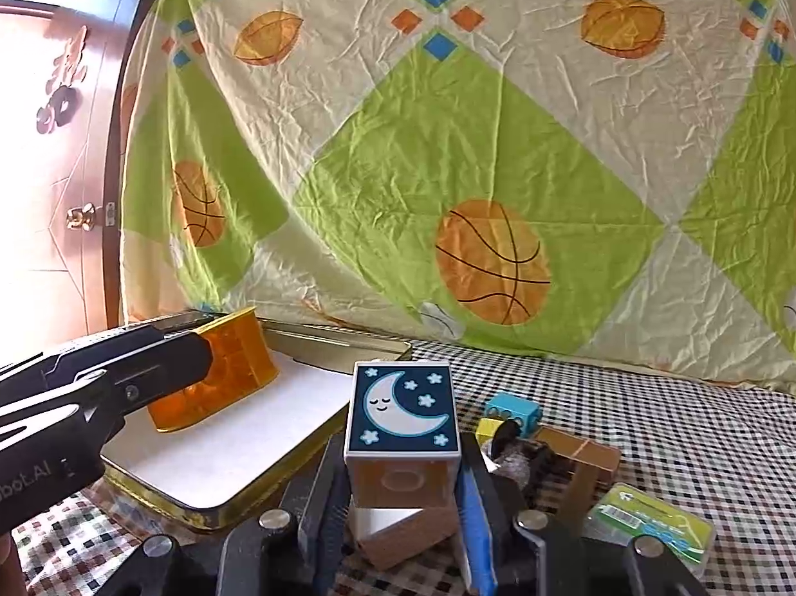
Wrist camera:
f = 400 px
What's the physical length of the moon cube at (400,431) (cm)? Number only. 4.6
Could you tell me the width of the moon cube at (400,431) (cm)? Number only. 3.0
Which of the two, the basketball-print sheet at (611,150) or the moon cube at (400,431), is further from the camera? basketball-print sheet
